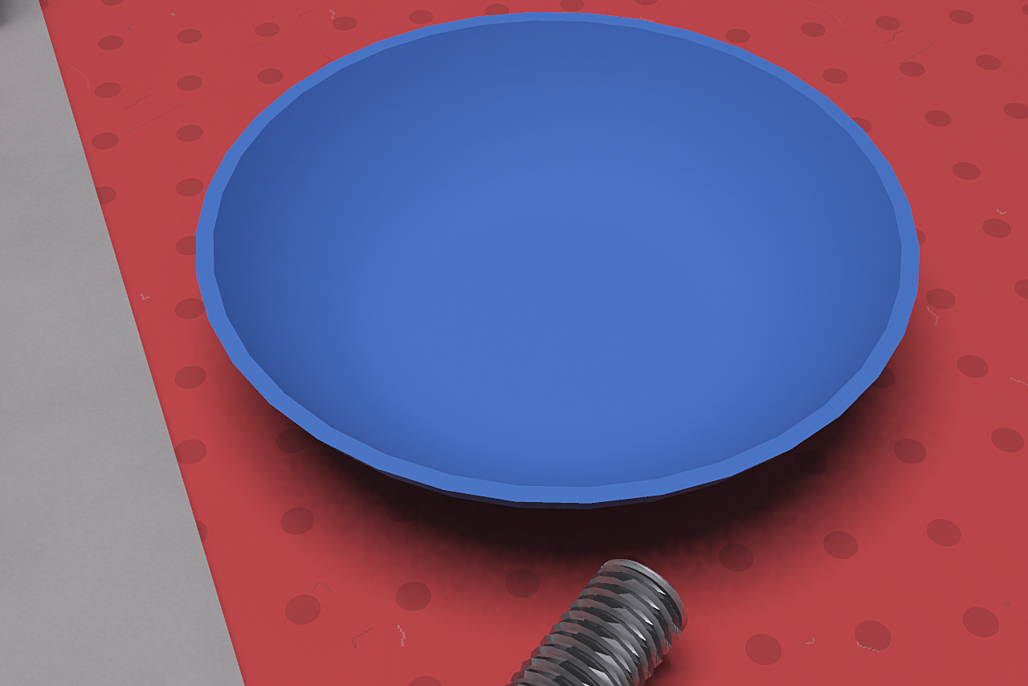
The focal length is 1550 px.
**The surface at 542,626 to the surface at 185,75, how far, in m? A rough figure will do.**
0.16

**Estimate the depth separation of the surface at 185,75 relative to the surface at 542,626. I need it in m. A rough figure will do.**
0.10

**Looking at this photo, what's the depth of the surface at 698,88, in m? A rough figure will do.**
0.31

